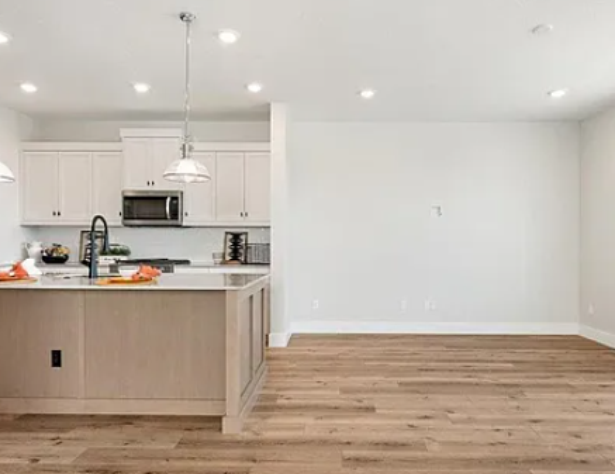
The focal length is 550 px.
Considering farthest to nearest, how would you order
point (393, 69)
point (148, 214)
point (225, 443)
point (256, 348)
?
point (148, 214) → point (393, 69) → point (256, 348) → point (225, 443)

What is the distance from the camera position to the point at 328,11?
364 cm

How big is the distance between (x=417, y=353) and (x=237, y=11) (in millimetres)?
3616

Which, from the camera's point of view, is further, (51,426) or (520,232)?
(520,232)

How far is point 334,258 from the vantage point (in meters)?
6.92

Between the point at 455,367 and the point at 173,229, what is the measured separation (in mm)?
3667

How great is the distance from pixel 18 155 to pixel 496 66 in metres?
5.26

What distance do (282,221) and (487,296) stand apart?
284 cm

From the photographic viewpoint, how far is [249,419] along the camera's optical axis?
340 centimetres

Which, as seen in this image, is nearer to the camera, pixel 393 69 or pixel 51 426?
pixel 51 426

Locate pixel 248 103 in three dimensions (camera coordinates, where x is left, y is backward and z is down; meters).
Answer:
(0.63, -5.91, -1.42)

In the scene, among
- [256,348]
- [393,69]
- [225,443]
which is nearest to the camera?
[225,443]

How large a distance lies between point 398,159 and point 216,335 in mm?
4246

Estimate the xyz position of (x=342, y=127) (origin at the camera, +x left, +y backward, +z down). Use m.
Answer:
(-0.43, -6.96, -1.36)

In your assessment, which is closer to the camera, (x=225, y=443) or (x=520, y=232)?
(x=225, y=443)

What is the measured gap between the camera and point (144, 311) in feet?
11.2

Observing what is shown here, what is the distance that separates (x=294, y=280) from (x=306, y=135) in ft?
5.93

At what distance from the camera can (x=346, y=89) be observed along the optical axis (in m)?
5.48

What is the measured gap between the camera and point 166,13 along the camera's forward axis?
11.9 feet

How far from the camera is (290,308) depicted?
6757 mm

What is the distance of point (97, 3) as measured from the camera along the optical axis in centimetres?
346

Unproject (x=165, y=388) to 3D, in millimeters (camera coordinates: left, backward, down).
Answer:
(896, -3410, 958)

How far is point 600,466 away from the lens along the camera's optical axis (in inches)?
109
